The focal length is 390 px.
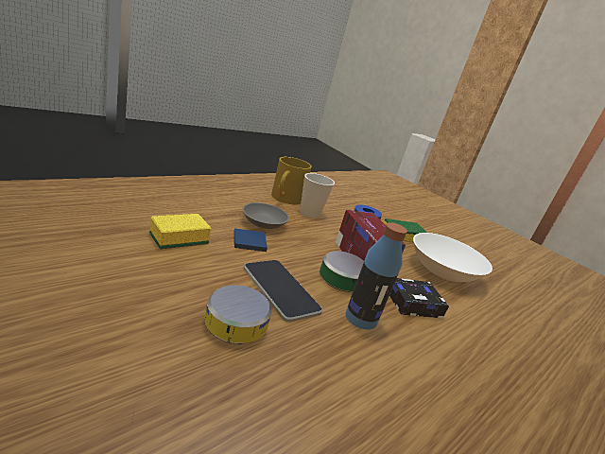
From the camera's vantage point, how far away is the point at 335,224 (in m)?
0.908

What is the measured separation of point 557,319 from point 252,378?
64.0cm

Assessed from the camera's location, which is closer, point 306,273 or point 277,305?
point 277,305

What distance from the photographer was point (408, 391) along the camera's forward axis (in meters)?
0.490

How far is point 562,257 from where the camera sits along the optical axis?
1103 millimetres

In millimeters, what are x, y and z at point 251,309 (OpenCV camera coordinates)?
(-65, 107, 501)

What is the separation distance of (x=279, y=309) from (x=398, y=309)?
0.213 metres

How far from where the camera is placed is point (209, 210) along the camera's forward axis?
2.656ft

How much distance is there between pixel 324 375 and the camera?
479 mm

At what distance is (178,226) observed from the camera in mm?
649

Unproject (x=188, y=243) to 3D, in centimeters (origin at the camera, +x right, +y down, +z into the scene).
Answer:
(-19.4, 2.8, 66.3)

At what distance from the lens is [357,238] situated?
0.738 metres

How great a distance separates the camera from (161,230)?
62.6 centimetres

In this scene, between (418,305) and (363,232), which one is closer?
(418,305)

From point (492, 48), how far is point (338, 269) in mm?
1539

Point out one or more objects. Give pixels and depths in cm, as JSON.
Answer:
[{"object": "cup", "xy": [315, 194], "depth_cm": 87.8}, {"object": "can", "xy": [237, 314], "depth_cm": 48.6}, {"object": "bowl", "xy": [265, 215], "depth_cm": 84.3}, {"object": "phone", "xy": [283, 290], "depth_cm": 60.3}]

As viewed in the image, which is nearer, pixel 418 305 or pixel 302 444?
pixel 302 444

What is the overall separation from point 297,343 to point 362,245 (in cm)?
26.5
